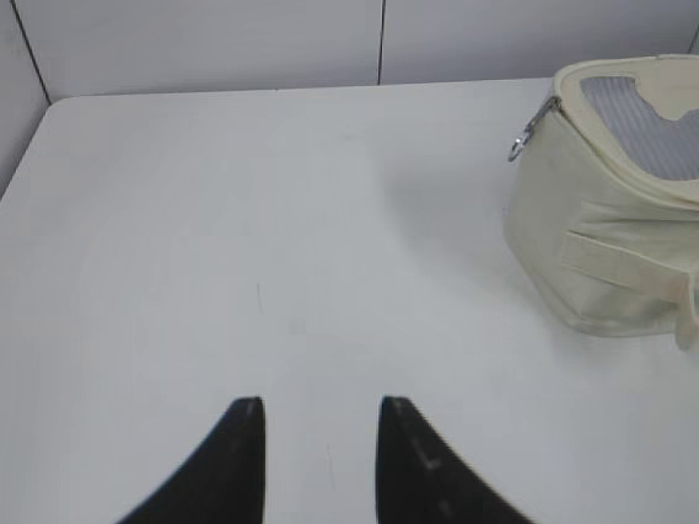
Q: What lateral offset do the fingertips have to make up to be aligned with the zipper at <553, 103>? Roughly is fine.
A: 16cm right.
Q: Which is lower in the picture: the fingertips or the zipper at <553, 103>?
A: The fingertips.
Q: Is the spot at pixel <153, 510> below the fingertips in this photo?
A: Yes.
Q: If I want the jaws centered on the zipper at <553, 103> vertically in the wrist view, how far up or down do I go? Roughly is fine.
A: 4cm up.
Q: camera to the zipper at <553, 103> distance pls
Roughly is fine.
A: 40cm.
